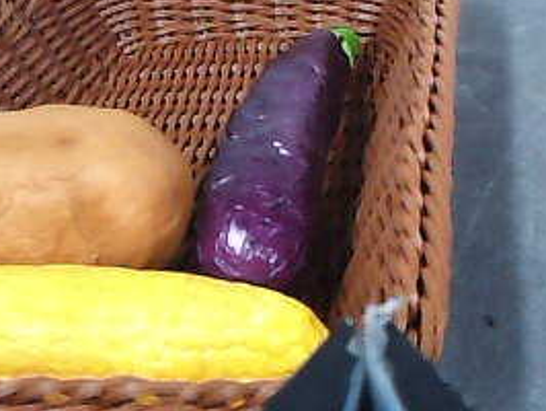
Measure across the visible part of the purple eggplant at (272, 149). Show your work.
Real size ≈ 3.2 cm
Edge pixels: (225, 138), (325, 162)
Size in the image = sqrt((325 - 225)^2 + (162 - 138)^2) = 103 px
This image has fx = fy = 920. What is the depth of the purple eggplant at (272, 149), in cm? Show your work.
Depth = focal length * real size / size in the image = 920 * 3.2 / 103 = 28.6 cm
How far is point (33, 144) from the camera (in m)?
0.258
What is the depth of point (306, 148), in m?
0.286
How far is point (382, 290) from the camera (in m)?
0.226
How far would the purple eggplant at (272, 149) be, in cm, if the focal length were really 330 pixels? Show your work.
Depth = focal length * real size / size in the image = 330 * 3.2 / 103 = 10.3 cm
